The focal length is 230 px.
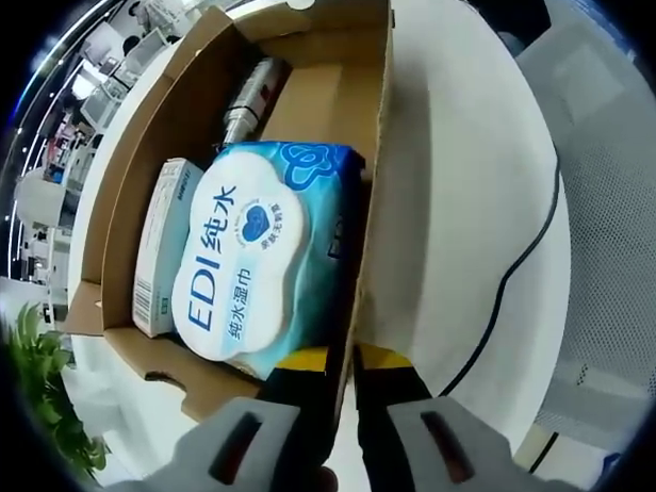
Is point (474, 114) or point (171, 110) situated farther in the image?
point (474, 114)

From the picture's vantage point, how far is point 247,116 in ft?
0.533

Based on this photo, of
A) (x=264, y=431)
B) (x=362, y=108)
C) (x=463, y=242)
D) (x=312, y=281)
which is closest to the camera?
(x=264, y=431)

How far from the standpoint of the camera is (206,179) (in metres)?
0.108

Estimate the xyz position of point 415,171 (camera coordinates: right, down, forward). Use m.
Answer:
(0.062, -0.053, 0.145)

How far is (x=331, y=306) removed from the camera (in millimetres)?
115

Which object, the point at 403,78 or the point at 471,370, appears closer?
the point at 471,370

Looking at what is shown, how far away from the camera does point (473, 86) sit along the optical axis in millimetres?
143

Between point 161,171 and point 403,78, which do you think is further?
point 403,78

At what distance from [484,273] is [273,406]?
14.1cm

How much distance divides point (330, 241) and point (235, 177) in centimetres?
5.8

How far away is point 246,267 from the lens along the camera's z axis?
9.4 cm

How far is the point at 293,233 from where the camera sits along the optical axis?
92mm

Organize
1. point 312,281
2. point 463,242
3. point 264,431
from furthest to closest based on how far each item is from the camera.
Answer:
point 463,242 → point 312,281 → point 264,431

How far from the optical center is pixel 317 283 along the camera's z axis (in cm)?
10.2

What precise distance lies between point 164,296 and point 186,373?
0.167ft

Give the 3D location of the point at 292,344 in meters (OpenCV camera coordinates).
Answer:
(-0.016, 0.044, 0.094)

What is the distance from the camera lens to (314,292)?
102 millimetres

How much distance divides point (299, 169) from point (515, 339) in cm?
17.9

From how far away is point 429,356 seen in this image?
0.403ft

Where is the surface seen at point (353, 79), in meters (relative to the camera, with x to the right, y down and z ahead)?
(0.021, -0.157, 0.169)

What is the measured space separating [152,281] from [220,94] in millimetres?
163

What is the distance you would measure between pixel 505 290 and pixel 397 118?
153 mm
